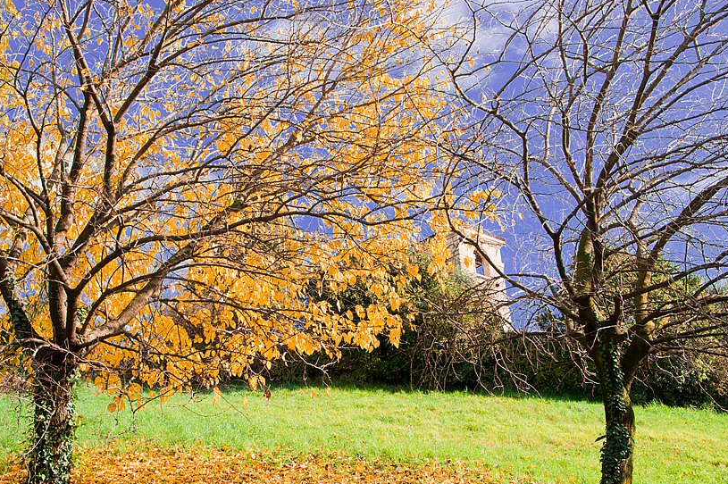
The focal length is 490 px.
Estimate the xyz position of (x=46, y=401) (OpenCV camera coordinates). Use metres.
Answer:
(-3.19, 1.60, 4.85)

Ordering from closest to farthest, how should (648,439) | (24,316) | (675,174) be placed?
1. (675,174)
2. (24,316)
3. (648,439)

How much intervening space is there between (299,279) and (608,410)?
11.7ft

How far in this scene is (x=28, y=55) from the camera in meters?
4.97

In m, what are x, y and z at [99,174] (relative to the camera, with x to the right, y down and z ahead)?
(-3.01, -0.77, 5.55)

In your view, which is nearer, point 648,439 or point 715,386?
point 648,439

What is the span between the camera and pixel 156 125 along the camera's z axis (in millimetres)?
5223

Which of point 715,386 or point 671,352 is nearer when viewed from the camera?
point 671,352

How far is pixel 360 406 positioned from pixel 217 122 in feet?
29.6

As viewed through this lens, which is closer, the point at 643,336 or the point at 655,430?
the point at 643,336

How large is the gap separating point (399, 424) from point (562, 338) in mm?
6788

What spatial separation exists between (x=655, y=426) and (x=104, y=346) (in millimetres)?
11678

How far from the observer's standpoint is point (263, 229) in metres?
5.35

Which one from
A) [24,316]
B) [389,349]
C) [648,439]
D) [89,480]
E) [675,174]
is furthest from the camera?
[389,349]

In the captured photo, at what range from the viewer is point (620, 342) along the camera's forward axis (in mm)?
5303

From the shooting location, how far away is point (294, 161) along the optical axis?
530 centimetres

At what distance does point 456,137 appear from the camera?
15.7 feet

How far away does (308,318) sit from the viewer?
5.24 metres

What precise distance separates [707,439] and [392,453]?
6941 mm

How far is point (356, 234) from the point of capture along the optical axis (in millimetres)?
5126

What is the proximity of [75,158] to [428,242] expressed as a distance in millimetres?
3871

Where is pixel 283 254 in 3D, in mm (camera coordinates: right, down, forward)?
(-752, 121, 4588)

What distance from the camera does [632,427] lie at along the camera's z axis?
5271mm
